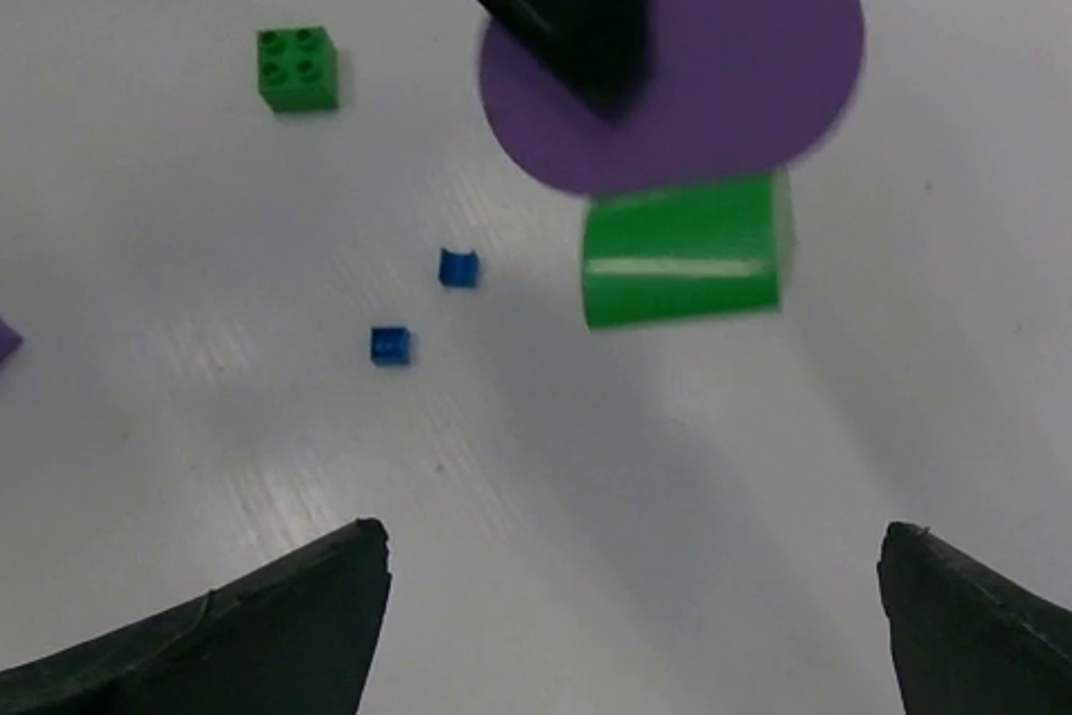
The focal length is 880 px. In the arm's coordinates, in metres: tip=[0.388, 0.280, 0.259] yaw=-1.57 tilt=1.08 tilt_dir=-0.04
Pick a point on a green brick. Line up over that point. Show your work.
Green brick: pixel (682, 249)
Where the gripper would land: (618, 583)
Gap right in the picture: about 0.008 m
Gap up in the picture: about 0.044 m
Picture right, in the arm's axes = (cos(yaw), sin(yaw)) = (cos(-1.57), sin(-1.57)) = (0.001, -1.000)
Picture up, in the arm's axes = (-sin(yaw), cos(yaw)) = (1.000, 0.001)
Move = gap right * picture right + gap up * picture up = 0.008 * (0.001, -1.000) + 0.044 * (1.000, 0.001) = (0.044, -0.008) m
New position = tip + move = (0.388, 0.280) + (0.044, -0.008) = (0.432, 0.272) m
Distance to move = sqrt(0.044^2 + (-0.008)^2) = 0.045 m
Lined up to begin with (within 0.02 m)? 0.045 >= 0.02, so no
